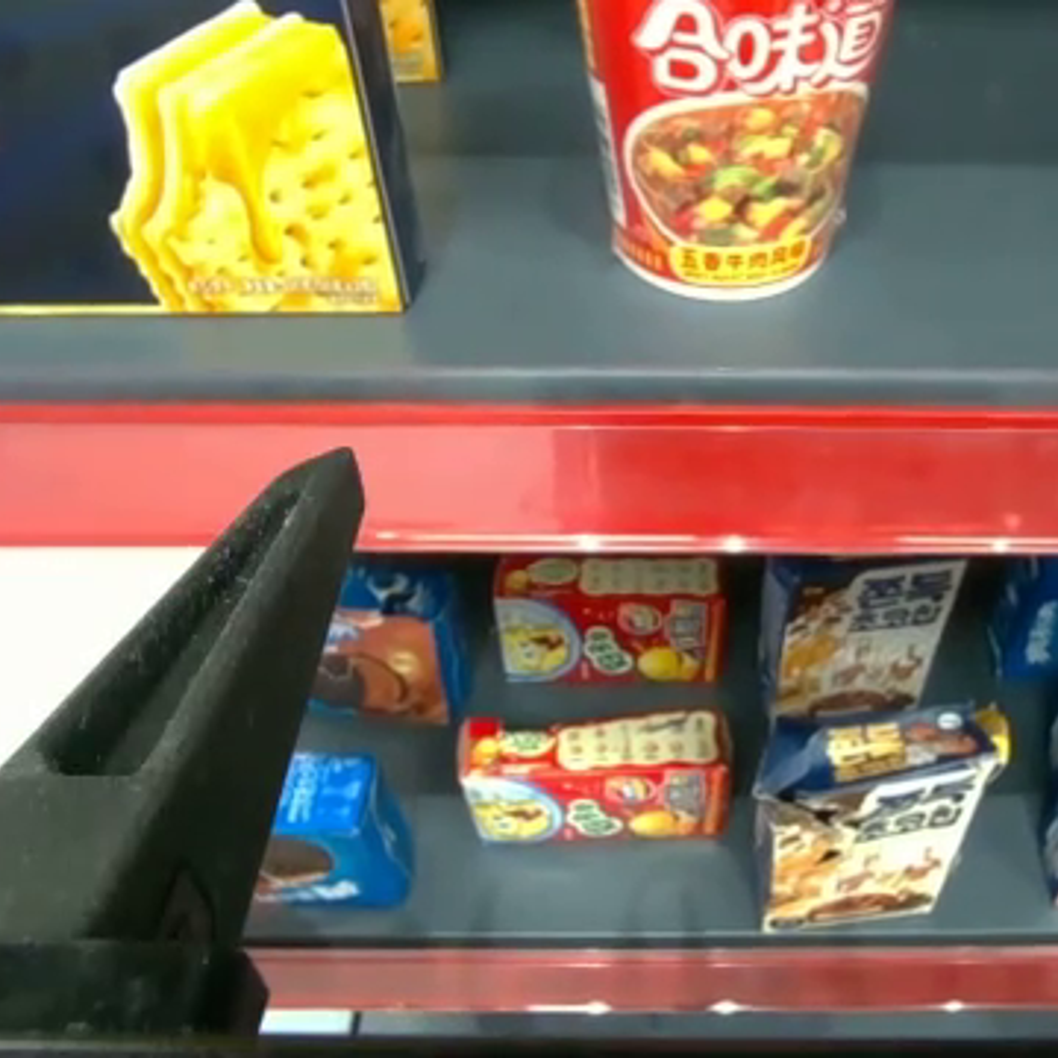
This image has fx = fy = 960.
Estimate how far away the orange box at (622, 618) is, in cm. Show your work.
True size ≈ 14.6 cm
Opposite edges: (498, 618), (724, 618)
Size in pixels = 724 − 498 = 226 px
Depth = focal length × true size ÷ size in pixels = 960 × 14.6 ÷ 226 = 62.0 cm
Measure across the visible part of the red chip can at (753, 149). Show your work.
True size ≈ 6.9 cm
Opposite edges: (601, 149), (853, 149)
Size in pixels = 853 − 601 = 252 px
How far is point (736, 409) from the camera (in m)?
0.250
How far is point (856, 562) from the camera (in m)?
0.542
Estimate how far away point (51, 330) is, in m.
0.267
